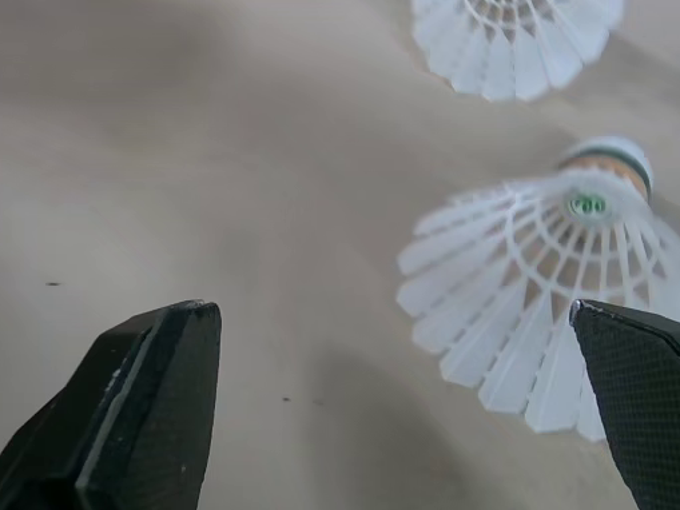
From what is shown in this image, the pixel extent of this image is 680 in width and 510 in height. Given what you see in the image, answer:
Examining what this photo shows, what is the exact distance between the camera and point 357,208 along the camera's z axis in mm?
151

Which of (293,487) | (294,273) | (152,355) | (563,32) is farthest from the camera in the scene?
(563,32)

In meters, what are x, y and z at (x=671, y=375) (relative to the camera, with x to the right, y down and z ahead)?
(0.046, 0.017, 0.071)

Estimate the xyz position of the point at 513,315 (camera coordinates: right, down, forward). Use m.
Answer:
(0.044, 0.016, 0.133)

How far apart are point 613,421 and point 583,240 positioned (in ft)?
0.198

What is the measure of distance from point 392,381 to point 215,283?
0.167 ft

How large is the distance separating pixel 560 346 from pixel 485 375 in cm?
2.1

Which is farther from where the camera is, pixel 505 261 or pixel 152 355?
pixel 505 261

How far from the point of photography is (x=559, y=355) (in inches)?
4.96

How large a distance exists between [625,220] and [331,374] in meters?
0.085

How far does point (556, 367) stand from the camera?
0.406 ft

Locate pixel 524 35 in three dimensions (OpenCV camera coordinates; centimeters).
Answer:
(6.8, -8.0, 19.1)

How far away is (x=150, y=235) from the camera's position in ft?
0.470

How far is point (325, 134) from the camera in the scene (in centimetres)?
16.9

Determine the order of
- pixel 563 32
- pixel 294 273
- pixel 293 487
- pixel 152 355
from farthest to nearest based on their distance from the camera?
pixel 563 32, pixel 294 273, pixel 293 487, pixel 152 355

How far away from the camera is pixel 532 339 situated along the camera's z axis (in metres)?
0.129

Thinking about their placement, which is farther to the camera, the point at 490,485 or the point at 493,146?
the point at 493,146

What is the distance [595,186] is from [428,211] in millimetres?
45

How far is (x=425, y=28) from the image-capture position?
19.9cm

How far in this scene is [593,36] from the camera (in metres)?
0.179

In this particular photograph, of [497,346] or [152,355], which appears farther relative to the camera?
[497,346]

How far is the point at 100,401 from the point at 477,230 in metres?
0.113

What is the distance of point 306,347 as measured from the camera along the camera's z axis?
0.125m
